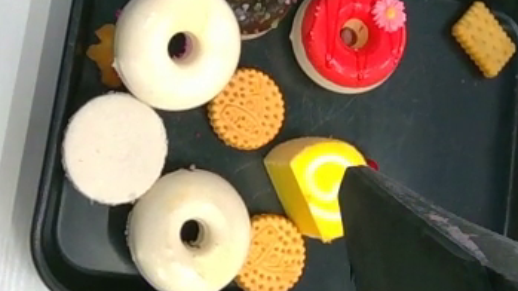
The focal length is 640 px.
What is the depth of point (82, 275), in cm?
35.1
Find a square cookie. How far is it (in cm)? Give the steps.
Position in the image: (484, 40)
Endpoints: (464, 14), (505, 66)
Size in pixels = sqrt((505 - 464)^2 + (66 - 14)^2) = 66 px
Actual size: about 4.8 cm
Depth = focal length * actual size / size in pixels = 640 * 4.8 / 66 = 46.5 cm
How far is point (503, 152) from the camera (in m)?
0.451
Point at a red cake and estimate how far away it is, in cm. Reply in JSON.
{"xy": [355, 34], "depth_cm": 40.2}
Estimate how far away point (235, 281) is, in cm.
37.9
